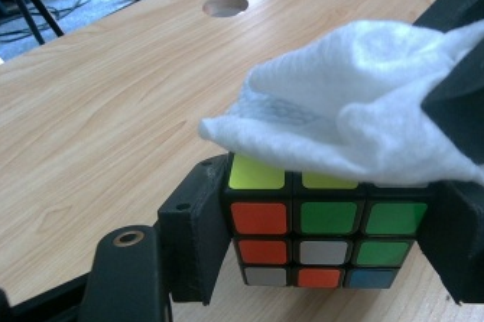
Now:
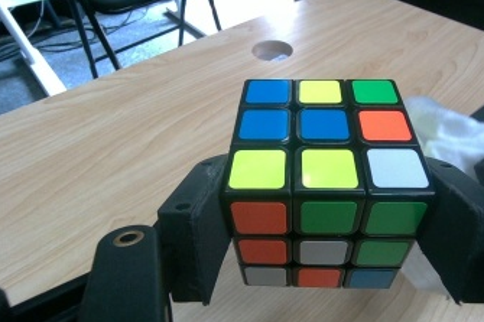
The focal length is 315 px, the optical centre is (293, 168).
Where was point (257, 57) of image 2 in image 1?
[210, 15]
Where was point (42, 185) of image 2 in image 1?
out of view
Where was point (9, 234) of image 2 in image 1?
out of view
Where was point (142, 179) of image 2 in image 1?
[79, 163]
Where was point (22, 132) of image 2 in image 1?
out of view
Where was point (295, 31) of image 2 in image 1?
out of view
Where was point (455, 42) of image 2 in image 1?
out of view
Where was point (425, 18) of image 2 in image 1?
out of view
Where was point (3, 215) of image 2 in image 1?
out of view
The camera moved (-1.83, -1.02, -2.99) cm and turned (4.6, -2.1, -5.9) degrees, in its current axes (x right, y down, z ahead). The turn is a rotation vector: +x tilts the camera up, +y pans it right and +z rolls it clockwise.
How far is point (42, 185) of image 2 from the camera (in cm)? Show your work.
Same point in image 1: out of view, so can't triangulate
Estimated depth ~ 24.2 cm
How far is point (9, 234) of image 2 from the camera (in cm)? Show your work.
Same point in image 1: out of view, so can't triangulate
Estimated depth ~ 21.5 cm
